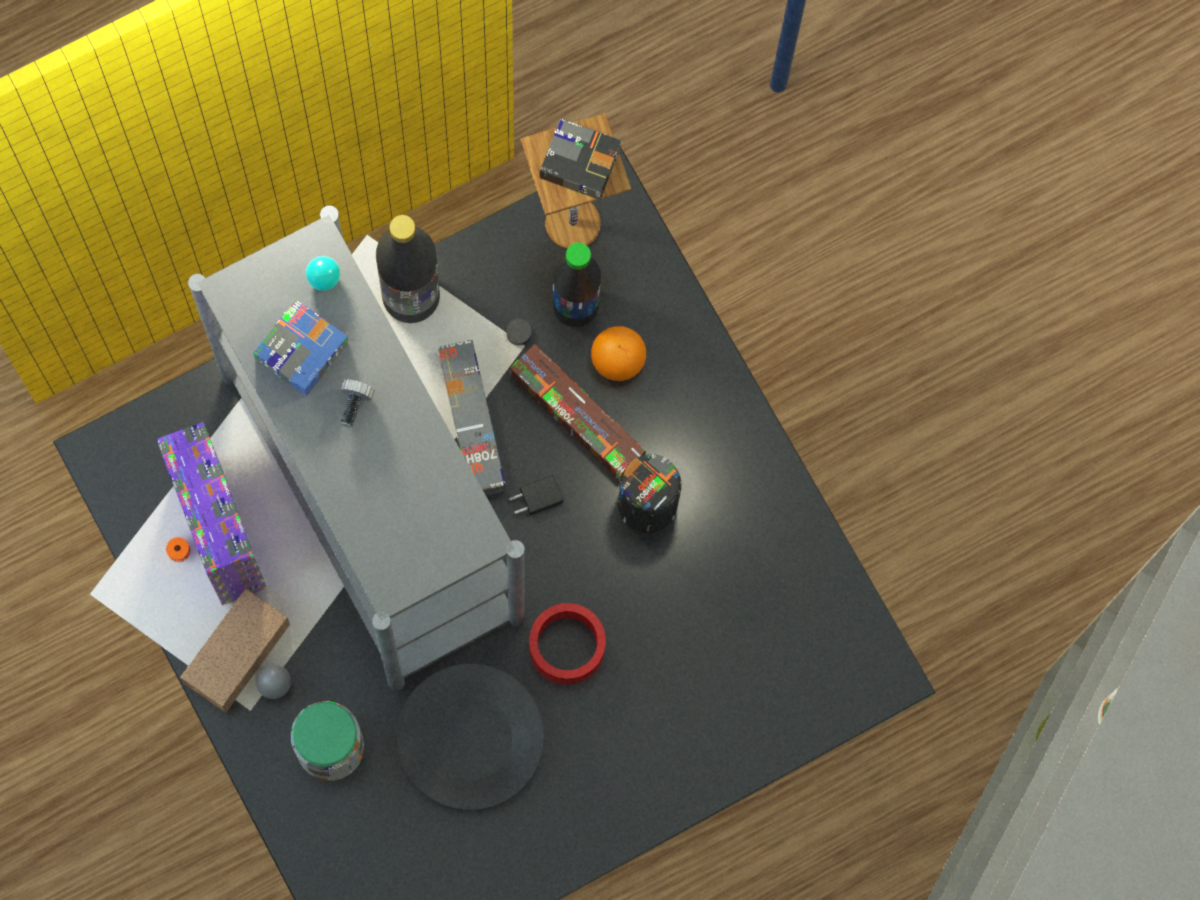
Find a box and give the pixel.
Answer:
(235,650)

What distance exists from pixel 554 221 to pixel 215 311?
2.088 feet

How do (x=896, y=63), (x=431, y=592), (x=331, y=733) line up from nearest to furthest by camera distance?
(x=431, y=592)
(x=331, y=733)
(x=896, y=63)

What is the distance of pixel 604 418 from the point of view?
166.29 inches

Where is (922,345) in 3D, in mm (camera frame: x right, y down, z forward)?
(514, -167, 5240)

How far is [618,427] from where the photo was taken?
422.1 centimetres

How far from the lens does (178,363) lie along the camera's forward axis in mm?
5207

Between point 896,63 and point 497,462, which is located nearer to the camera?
point 497,462

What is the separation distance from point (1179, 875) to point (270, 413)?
1.158 m

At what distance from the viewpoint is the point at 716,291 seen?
525.3 cm

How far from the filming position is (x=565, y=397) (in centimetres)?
422.9

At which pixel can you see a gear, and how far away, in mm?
[174, 546], 4189 mm

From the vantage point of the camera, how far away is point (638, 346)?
4225mm

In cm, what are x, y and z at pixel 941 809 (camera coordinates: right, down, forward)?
(52.7, 55.4, 506.9)

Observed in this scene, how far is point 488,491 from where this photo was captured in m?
4.210

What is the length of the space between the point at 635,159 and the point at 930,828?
1.169 metres

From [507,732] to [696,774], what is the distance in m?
0.245

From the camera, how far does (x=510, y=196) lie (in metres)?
5.283

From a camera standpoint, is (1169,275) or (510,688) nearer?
(510,688)
